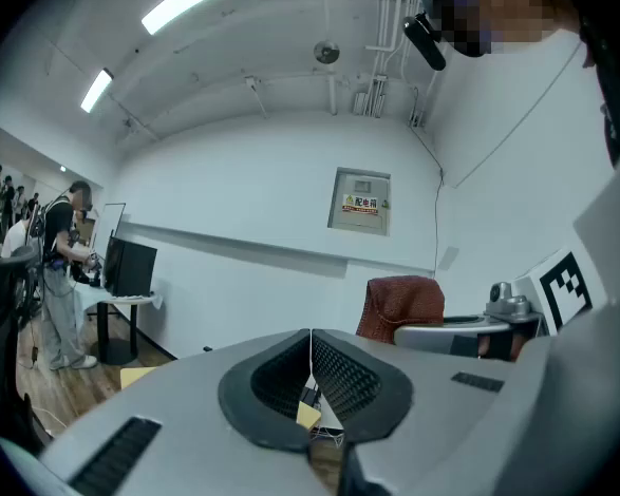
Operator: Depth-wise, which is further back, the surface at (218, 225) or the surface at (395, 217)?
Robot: The surface at (218, 225).
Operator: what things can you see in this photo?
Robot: there's a gripper up front, people standing on the left, a round table with a dark monitor, a reddish-brown cloth, ceiling lights and a panel on the wall.
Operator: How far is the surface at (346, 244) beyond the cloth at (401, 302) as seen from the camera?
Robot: 39.9 inches.
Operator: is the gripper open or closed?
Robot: looks closed, the tips meet
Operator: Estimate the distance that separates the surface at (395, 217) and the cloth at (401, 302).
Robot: 47.4 inches.
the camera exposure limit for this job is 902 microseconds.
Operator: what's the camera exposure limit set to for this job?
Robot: it's set to 902 microseconds.
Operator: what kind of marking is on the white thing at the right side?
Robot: a black and white square marker pattern
